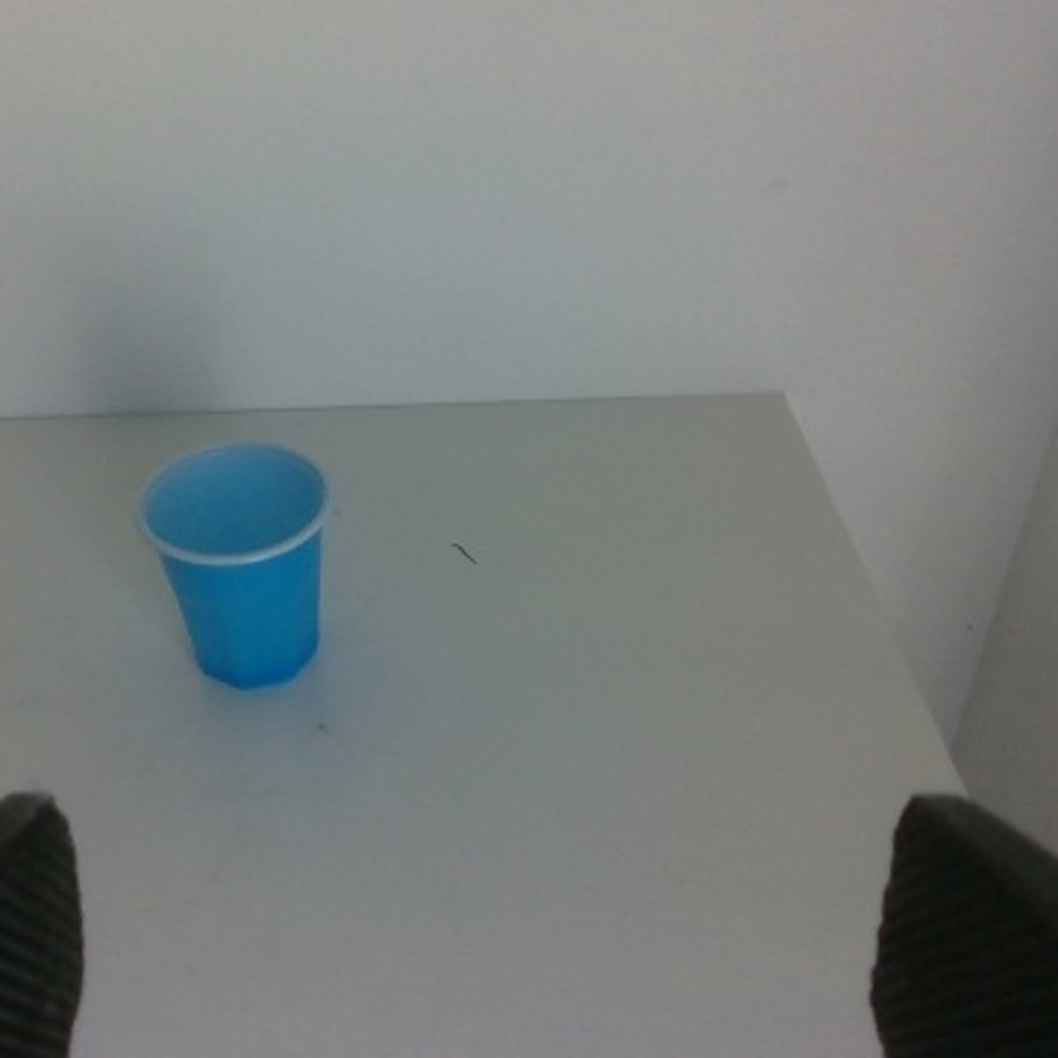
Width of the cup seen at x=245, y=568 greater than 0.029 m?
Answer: Yes
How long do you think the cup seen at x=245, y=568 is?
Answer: 0.094 m
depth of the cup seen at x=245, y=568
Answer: 0.466 m
